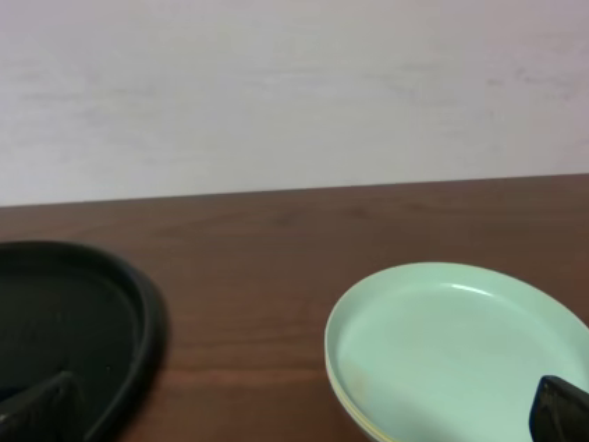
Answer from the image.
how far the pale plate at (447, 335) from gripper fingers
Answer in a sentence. The pale plate at (447, 335) lies roughly 10.8 inches from the fingertips.
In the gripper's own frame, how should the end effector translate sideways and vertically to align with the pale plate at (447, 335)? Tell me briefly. You'd move 4.3 inches right and 5.2 inches down.
